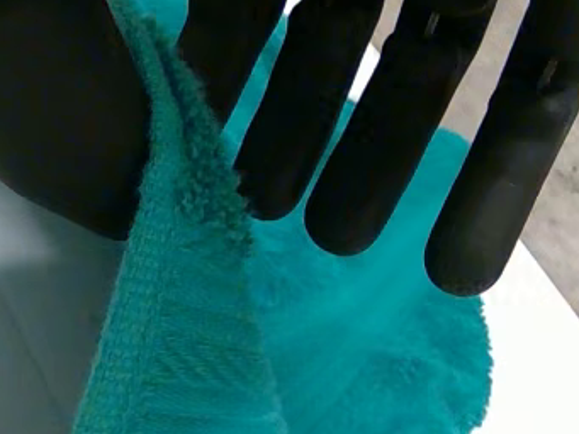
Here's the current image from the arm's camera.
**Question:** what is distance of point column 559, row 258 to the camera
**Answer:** 60.8 centimeters

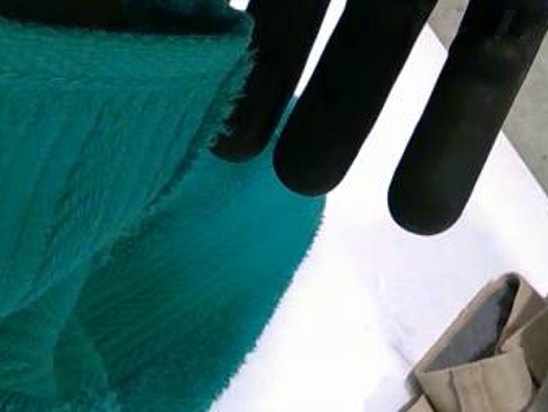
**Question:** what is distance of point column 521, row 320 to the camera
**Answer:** 37.9 centimeters

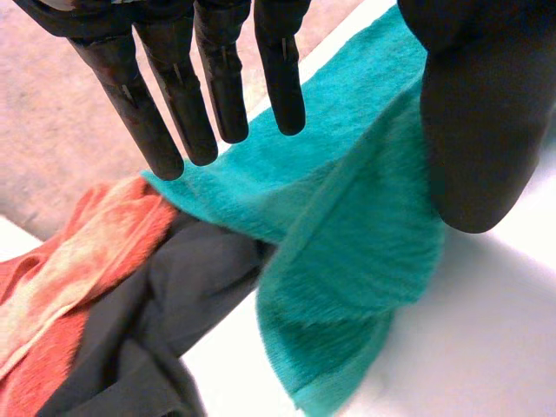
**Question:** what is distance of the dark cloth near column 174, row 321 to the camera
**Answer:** 21.6 centimeters

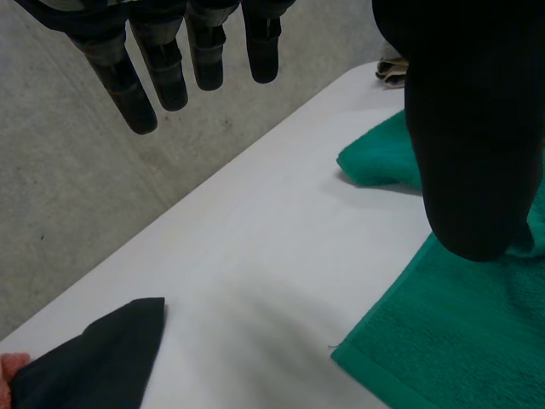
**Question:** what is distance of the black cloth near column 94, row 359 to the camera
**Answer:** 35.2 centimeters

